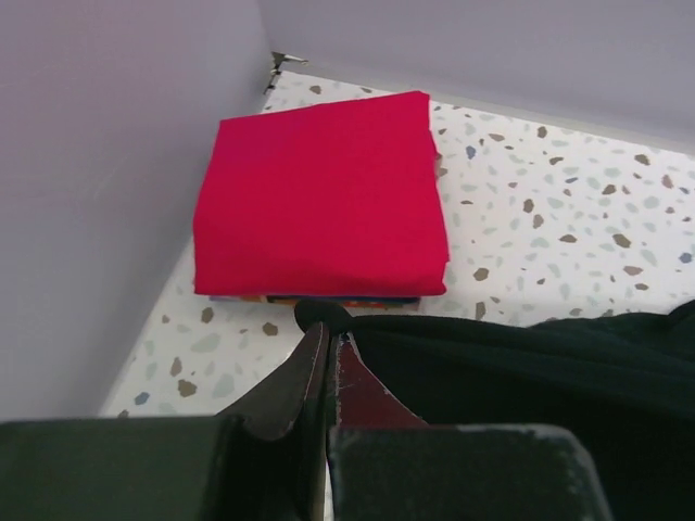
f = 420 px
Seen from the camera, the spot at x=243, y=389 lies at a depth of 445 mm.
Seen from the camera, the spot at x=122, y=119 lies at a depth of 408 mm.
Seen from the camera, the spot at x=154, y=307 lies at a depth of 488 mm.
Seen from the camera, the spot at x=230, y=255 lies at a depth of 385 mm.
Seen from the camera, the spot at x=559, y=289 lies at a depth of 474 mm.
Seen from the camera, the spot at x=653, y=214 lies at a depth of 506 mm.
